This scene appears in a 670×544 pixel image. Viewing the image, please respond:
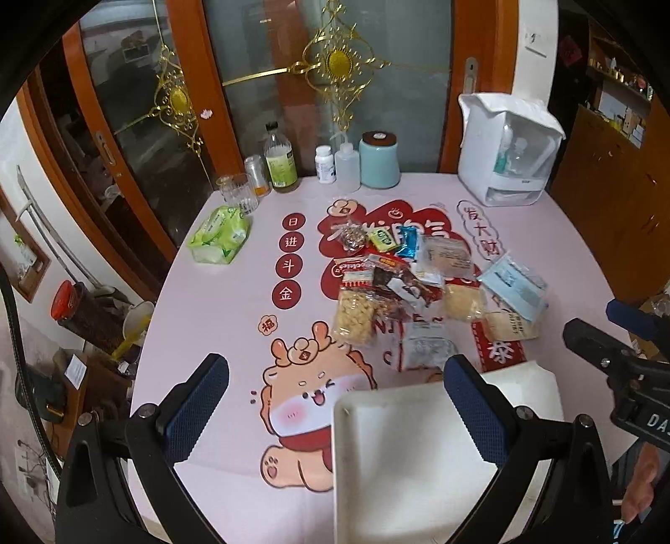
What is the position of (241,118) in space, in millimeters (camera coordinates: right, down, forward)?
(-247, -446, 558)

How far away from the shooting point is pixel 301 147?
65.4 cm

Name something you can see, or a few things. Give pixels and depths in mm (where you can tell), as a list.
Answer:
- green tissue pack (219, 234): 519 mm
- teal canister (378, 159): 562 mm
- glass (236, 193)
- white organizer box (508, 150): 458 mm

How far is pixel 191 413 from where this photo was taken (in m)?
0.07

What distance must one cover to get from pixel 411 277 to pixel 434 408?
221mm

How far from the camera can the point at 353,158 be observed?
1.866ft

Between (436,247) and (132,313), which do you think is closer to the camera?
(436,247)

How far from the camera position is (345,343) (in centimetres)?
40.0

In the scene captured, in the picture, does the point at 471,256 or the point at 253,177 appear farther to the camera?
the point at 253,177

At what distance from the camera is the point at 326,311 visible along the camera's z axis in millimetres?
436

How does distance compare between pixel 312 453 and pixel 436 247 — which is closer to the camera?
pixel 312 453

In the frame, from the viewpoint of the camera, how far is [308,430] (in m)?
0.32

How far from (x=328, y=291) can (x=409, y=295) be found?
0.14m

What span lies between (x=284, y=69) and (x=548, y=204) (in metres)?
0.86

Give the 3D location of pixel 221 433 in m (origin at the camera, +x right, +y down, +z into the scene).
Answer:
(-0.171, 0.231, 0.320)

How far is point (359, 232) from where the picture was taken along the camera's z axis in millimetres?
506

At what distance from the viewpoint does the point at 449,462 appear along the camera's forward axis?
10.65 inches

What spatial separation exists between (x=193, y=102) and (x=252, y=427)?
29.36 inches
